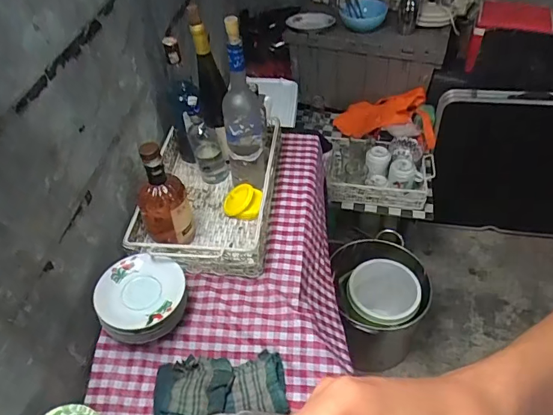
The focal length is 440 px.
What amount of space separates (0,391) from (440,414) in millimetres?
568

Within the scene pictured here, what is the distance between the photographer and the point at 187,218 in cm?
86.0

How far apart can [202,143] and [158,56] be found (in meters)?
0.21

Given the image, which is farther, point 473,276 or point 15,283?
point 473,276

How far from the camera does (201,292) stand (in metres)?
0.82

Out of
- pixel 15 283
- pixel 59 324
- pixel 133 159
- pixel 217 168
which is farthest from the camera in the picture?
pixel 217 168

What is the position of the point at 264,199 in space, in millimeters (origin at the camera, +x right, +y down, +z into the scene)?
(-25, -16, 875)

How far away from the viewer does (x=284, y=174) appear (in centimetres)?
101.2

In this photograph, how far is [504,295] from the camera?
1701 millimetres

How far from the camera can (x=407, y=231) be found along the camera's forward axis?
186.8 cm

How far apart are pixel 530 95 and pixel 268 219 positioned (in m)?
1.17

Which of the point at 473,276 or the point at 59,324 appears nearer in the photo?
the point at 59,324

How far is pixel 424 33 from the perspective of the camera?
1.57 m

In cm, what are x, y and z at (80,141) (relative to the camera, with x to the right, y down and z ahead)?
(-30.9, -10.4, 69.0)

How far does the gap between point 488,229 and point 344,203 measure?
0.83m

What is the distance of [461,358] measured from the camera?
59.61 inches

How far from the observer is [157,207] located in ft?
2.64

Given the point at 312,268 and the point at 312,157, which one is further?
the point at 312,157

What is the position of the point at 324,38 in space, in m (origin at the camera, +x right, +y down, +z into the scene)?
(0.163, -0.567, 1.474)

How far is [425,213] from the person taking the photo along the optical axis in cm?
144.9

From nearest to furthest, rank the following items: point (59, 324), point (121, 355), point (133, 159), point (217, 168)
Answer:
point (59, 324), point (121, 355), point (133, 159), point (217, 168)

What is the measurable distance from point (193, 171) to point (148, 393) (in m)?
0.51

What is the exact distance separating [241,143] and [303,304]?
33.8cm
